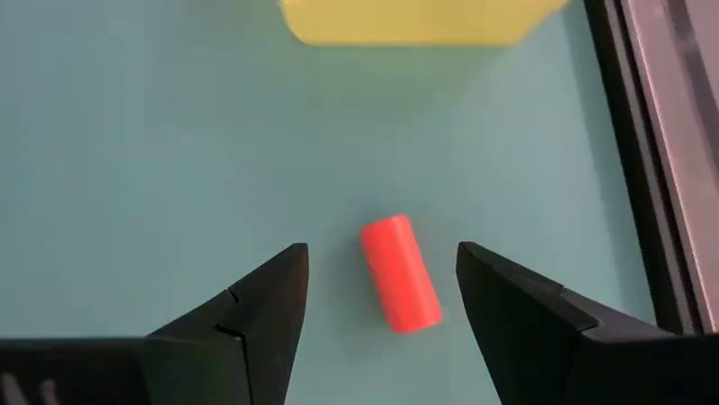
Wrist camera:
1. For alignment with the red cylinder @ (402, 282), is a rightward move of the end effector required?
Yes
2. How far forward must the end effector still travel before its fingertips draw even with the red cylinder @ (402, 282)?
Around 7.9 centimeters forward.
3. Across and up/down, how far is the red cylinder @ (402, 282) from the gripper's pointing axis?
It's 1.5 centimeters right and 5.9 centimeters down in the gripper's frame.
